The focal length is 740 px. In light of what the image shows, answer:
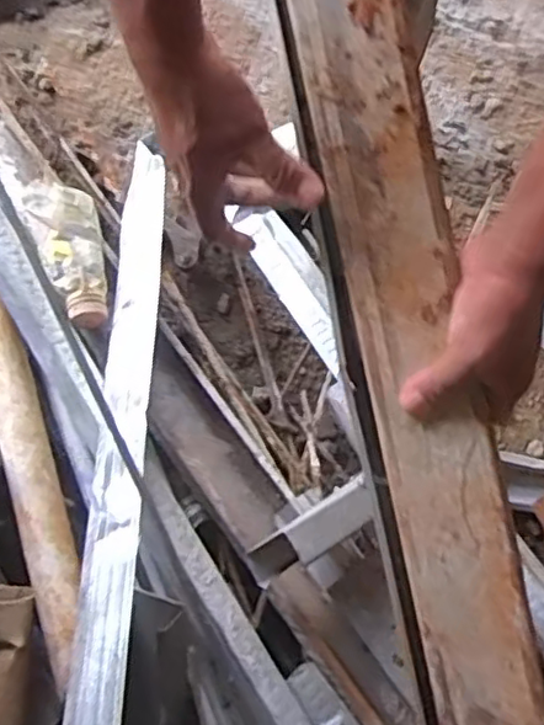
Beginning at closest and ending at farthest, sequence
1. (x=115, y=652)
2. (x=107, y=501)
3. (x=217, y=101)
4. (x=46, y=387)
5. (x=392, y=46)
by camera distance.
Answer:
(x=217, y=101) < (x=392, y=46) < (x=115, y=652) < (x=107, y=501) < (x=46, y=387)

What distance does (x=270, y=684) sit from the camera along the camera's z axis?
69.0 centimetres

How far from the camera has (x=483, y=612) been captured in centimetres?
50.6

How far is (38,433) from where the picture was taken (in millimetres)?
757

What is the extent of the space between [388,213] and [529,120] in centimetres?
66.0

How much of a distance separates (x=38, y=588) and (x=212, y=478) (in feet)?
0.648

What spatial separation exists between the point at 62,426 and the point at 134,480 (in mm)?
144

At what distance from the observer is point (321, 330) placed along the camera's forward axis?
84.6cm

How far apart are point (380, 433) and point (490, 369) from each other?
0.281 ft

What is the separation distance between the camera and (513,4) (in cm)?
108.4

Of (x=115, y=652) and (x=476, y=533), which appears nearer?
(x=476, y=533)

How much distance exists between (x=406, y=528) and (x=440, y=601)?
0.175ft

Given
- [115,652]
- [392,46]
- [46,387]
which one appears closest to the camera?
[392,46]

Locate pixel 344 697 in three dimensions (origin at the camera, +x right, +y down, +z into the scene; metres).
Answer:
(0.068, 0.316, 0.719)

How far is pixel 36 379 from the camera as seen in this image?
76.1cm

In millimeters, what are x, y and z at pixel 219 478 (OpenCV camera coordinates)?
(-55, 121, 790)

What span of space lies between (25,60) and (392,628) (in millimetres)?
876

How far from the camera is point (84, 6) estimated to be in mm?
1046

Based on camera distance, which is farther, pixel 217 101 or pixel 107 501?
pixel 107 501

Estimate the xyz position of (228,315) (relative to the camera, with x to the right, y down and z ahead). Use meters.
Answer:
(-0.056, -0.061, 0.955)

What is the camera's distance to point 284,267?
0.866m

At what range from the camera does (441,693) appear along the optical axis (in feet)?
1.718

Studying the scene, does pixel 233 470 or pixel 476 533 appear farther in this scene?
pixel 233 470
